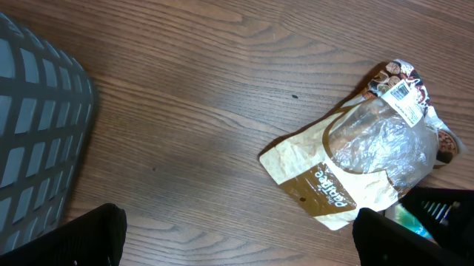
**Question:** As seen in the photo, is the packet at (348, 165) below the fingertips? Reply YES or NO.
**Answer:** NO

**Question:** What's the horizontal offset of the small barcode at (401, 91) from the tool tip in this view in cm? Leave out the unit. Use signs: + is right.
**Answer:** 19.7

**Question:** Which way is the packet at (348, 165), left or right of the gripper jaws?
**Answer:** right

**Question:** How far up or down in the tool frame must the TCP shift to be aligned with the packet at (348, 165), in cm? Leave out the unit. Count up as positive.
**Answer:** -8.5

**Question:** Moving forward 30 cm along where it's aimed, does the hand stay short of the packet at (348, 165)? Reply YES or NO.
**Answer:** NO

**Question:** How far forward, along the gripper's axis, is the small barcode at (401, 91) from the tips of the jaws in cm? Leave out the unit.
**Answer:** 21.1

